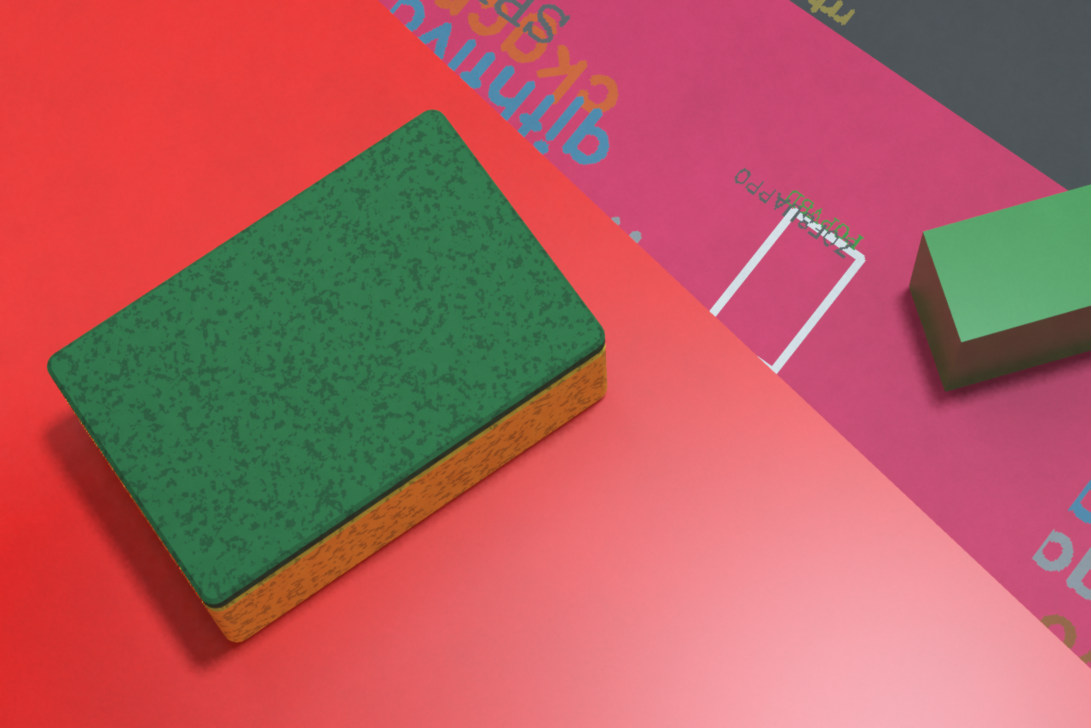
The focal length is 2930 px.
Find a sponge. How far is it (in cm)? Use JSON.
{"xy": [334, 373], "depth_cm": 63.4}
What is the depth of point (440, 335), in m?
0.635
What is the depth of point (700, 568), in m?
0.660
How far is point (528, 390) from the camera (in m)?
0.631
